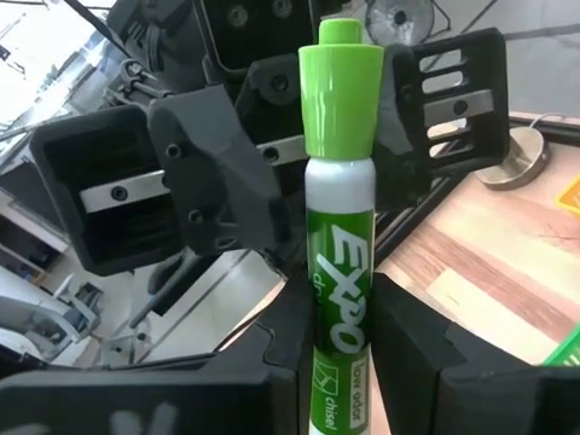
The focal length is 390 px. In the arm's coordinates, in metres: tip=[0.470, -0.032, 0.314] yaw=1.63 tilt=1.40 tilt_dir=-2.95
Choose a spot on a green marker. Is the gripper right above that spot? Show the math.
Green marker: at (337, 230)
Spot straight below the gripper: below the image
Gap right in the image ~ 0.014 m
Gap up in the image ~ -0.009 m (measured in the arm's xy plane; from this camera angle, the point appears above the landing spot)
Image right, in the arm's axes = (cos(yaw), sin(yaw)) = (cos(1.63), sin(1.63)) = (-0.059, 0.998)
Image up, in the arm's axes = (-sin(yaw), cos(yaw)) = (-0.998, -0.059)
Move = gap right * image right + gap up * image up = 0.014 * (-0.059, 0.998) + (-0.009) * (-0.998, -0.059) = (0.008, 0.015) m
New position = tip + move = (0.470, -0.032) + (0.008, 0.015) = (0.478, -0.017) m
Length of the move = sqrt(0.008**2 + 0.015**2) = 0.017 m
Lined up (within 0.02 m)? 0.017 < 0.02, so yes
